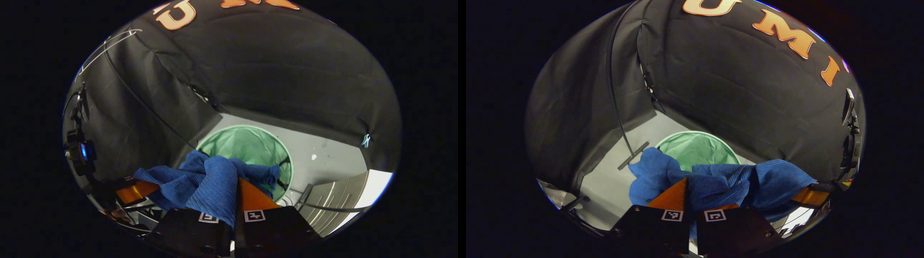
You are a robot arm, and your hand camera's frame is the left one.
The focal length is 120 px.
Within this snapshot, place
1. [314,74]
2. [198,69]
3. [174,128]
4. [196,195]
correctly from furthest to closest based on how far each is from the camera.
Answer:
[174,128], [198,69], [314,74], [196,195]

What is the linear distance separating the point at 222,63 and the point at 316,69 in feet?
1.666

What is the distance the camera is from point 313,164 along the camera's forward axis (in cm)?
60.0

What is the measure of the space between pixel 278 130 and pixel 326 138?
0.428 meters

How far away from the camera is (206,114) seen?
96.7cm

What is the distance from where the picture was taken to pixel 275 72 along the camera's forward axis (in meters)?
0.463

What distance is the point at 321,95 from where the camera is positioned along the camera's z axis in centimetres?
42.4

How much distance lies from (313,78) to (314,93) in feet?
0.330

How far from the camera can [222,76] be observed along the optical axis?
0.656 metres

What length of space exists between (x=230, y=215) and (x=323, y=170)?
32.44 inches

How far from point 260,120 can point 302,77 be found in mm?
548

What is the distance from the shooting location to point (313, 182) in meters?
0.536

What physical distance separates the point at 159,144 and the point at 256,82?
85.8 centimetres

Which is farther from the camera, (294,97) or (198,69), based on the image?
(198,69)

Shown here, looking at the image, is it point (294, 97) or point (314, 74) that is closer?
point (314, 74)

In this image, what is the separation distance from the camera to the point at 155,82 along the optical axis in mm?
617

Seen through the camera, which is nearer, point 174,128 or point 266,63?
point 266,63

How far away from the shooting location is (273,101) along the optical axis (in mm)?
655

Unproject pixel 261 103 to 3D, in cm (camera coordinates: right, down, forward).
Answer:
(21.4, -21.7, 72.9)

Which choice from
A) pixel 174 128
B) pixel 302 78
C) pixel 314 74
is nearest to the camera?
pixel 314 74

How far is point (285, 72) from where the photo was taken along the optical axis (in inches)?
17.19

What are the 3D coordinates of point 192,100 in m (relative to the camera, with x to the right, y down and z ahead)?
(-0.302, -0.284, 0.852)

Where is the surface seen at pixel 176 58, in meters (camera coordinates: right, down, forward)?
(-0.377, -0.587, 0.583)
